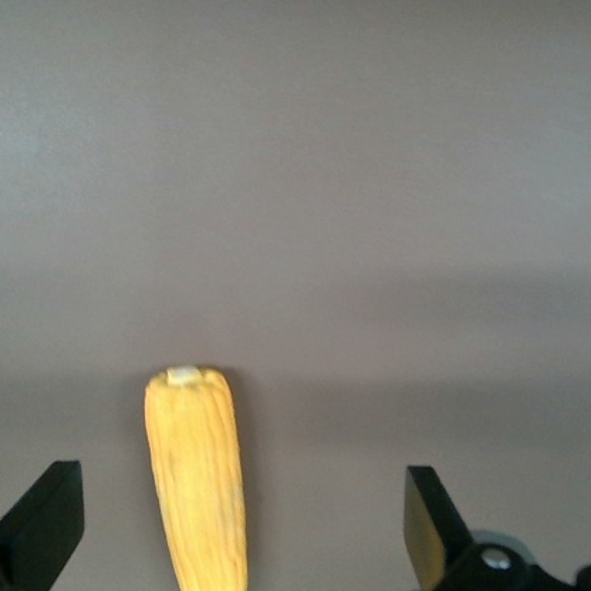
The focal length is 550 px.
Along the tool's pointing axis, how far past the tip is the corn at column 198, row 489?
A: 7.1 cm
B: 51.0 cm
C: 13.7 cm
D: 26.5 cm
C

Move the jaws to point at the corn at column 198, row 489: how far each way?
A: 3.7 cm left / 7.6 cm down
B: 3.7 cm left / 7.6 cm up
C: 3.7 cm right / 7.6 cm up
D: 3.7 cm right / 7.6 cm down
A

